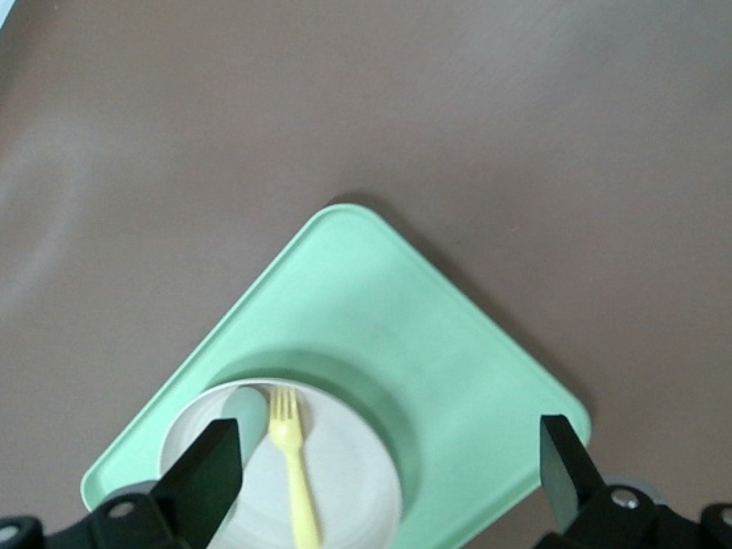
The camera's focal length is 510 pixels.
Given the tray near 349,315 and the plate near 356,486, the object more distant from the gripper's fingertips is the plate.
Looking at the image, the fork near 285,420 is positioned relative to the tray near 349,315 in this vertical direction: down.
Looking at the gripper, you'd find the fork near 285,420 off to the left in this shot.
